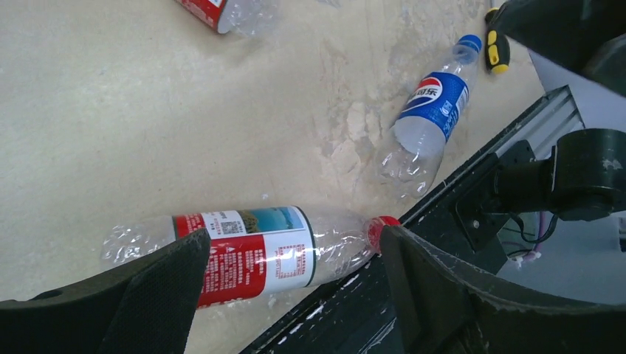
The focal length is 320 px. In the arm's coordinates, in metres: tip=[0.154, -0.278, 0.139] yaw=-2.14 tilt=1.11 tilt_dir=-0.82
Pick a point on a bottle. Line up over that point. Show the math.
Bottle: at (286, 247)
Spot straight below the gripper: (258, 236)
Gap right in the picture ≈ 0.020 m
Gap up in the picture ≈ -0.007 m
Picture right, in the arm's axes = (cos(yaw), sin(yaw)) = (cos(-2.14), sin(-2.14)) = (-0.539, -0.842)
Picture up, in the arm's axes = (-sin(yaw), cos(yaw)) = (0.842, -0.539)
Move = gap right × picture right + gap up × picture up = 0.020 × (-0.539, -0.842) + (-0.007) × (0.842, -0.539) = (-0.017, -0.013) m
Goal = tip + move = (0.154, -0.278) + (-0.017, -0.013) = (0.137, -0.291) m
Length of the move = √((-0.017)² + (-0.013)²) = 0.021 m
Lined up before the move (within 0.02 m)? 0.021 ≥ 0.02, so no
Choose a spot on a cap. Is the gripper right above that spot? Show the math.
Cap: at (470, 40)
Spot straight below the gripper: (258, 236)
Gap right in the picture ≈ 0.256 m
Gap up in the picture ≈ 0.238 m
Picture right, in the arm's axes = (cos(yaw), sin(yaw)) = (cos(-2.14), sin(-2.14)) = (-0.539, -0.842)
Picture up, in the arm's axes = (-sin(yaw), cos(yaw)) = (0.842, -0.539)
Move = gap right × picture right + gap up × picture up = 0.256 × (-0.539, -0.842) + 0.238 × (0.842, -0.539) = (0.062, -0.344) m
Goal = tip + move = (0.154, -0.278) + (0.062, -0.344) = (0.216, -0.622) m
Length of the move = √(0.062² + (-0.344)²) = 0.350 m
Lined up (within 0.02 m)? 0.350 ≥ 0.02, so no
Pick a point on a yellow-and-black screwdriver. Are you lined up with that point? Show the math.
Yellow-and-black screwdriver: at (496, 48)
Spot straight below the gripper: (258, 236)
Gap right in the picture ≈ 0.344 m
Gap up in the picture ≈ 0.270 m
Picture right, in the arm's axes = (cos(yaw), sin(yaw)) = (cos(-2.14), sin(-2.14)) = (-0.539, -0.842)
Picture up, in the arm's axes = (-sin(yaw), cos(yaw)) = (0.842, -0.539)
Move = gap right × picture right + gap up × picture up = 0.344 × (-0.539, -0.842) + 0.270 × (0.842, -0.539) = (0.042, -0.435) m
Goal = tip + move = (0.154, -0.278) + (0.042, -0.435) = (0.196, -0.713) m
Length of the move = √(0.042² + (-0.435)²) = 0.437 m
Lined up (within 0.02 m)? 0.437 ≥ 0.02, so no
